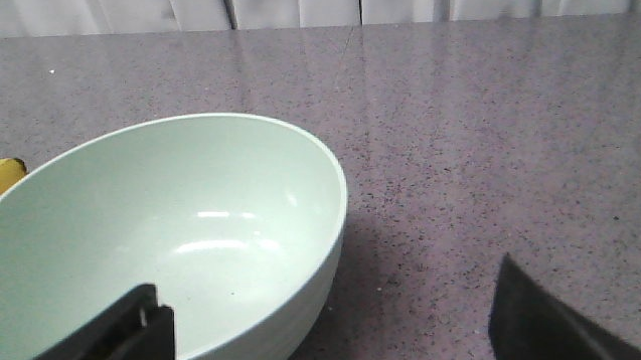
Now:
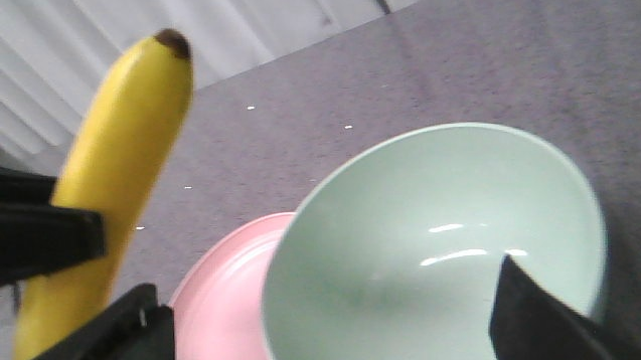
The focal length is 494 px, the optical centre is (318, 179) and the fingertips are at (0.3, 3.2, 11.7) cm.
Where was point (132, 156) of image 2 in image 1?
out of view
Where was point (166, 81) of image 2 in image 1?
out of view
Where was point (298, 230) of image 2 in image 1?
[43, 181]
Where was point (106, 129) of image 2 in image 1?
out of view
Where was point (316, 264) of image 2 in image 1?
[53, 223]
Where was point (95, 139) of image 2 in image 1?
out of view
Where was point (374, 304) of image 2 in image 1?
[110, 275]
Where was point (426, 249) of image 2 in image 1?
[187, 232]
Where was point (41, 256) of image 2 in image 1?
out of view
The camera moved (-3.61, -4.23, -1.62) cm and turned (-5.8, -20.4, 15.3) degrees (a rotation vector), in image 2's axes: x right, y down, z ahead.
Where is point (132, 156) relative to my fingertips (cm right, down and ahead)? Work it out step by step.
Same point in image 1: out of view, so can't triangulate
Depth: about 17.5 cm
Right of the camera = (x - centre x) * depth / focal length = (132 - 318) * 17.5 / 494 = -6.6 cm
Down from the camera = (y - centre y) * depth / focal length = (156 - 179) * 17.5 / 494 = -0.8 cm
From the fingertips = (right, down, depth) - fingertips = (-6.6, -0.8, 17.5) - (0.3, 3.2, 11.7) = (-6.9, -4.0, 5.8) cm
Would closing now pinch that exact spot? no
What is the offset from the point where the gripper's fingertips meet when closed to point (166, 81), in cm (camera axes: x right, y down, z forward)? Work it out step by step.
Same point in image 1: out of view, so can't triangulate
Depth: about 17.2 cm
Right of the camera = (x - centre x) * depth / focal length = (166 - 318) * 17.2 / 494 = -5.3 cm
Down from the camera = (y - centre y) * depth / focal length = (81 - 179) * 17.2 / 494 = -3.4 cm
From the fingertips = (right, down, depth) - fingertips = (-5.3, -3.4, 17.2) - (0.3, 3.2, 11.7) = (-5.6, -6.6, 5.5) cm
Would closing now pinch that exact spot? no
